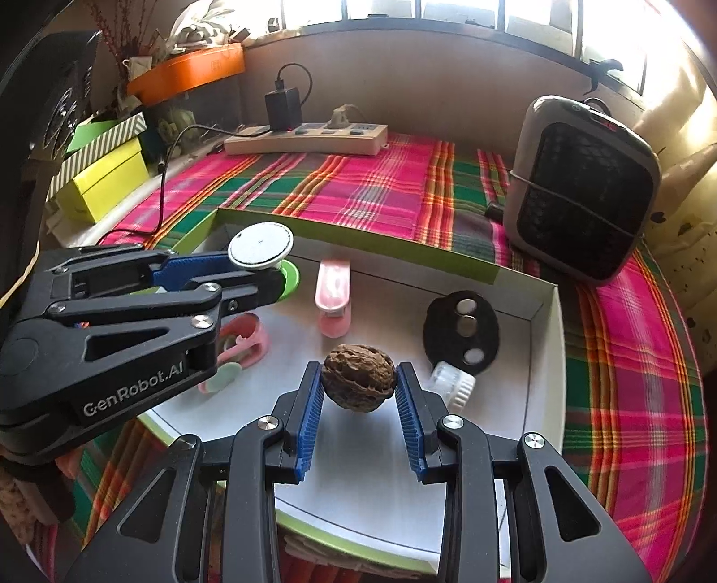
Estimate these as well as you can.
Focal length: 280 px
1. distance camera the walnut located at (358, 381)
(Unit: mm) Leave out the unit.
104
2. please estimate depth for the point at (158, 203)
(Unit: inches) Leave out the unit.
11.3
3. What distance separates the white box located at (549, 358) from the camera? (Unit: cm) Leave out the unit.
11.2
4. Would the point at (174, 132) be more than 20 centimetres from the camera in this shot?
yes
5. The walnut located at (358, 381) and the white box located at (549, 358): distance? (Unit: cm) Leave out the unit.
9.7
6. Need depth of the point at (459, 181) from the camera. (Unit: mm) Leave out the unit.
278
